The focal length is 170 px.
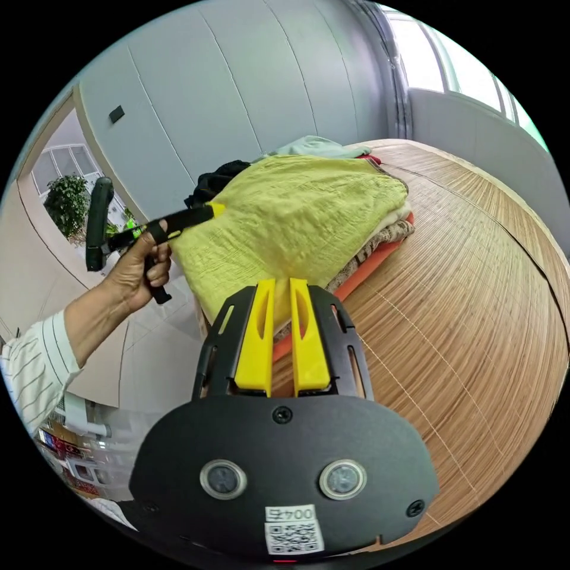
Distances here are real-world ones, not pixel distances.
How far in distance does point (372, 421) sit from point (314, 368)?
0.032 meters

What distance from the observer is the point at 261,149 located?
100.0 centimetres

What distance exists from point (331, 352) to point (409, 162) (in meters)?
0.924

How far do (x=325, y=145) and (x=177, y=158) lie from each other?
975mm

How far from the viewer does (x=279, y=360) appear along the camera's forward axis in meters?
0.228

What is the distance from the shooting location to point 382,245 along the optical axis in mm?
256

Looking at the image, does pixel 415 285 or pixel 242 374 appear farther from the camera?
pixel 415 285

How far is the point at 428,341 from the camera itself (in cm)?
18.3

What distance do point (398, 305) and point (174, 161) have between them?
1.402 metres

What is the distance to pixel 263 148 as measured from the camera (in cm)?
100.1

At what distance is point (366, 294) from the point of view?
0.829ft

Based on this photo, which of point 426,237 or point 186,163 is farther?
point 186,163

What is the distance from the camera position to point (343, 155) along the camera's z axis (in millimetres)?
465

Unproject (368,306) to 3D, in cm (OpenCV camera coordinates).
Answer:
(12.8, 2.5, 24.2)

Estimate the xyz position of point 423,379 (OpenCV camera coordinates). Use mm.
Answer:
(185, 122, 159)

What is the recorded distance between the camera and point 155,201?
871 mm

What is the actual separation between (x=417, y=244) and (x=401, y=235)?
0.096m

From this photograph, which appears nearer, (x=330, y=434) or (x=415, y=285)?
(x=330, y=434)

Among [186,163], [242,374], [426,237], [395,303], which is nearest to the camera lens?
[242,374]

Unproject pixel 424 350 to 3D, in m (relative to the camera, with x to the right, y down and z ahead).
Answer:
(0.198, 0.086, 0.180)

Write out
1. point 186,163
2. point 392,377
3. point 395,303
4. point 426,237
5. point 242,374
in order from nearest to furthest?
point 242,374
point 392,377
point 395,303
point 426,237
point 186,163

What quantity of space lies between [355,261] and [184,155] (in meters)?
1.302

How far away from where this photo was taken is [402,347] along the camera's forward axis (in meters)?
0.193
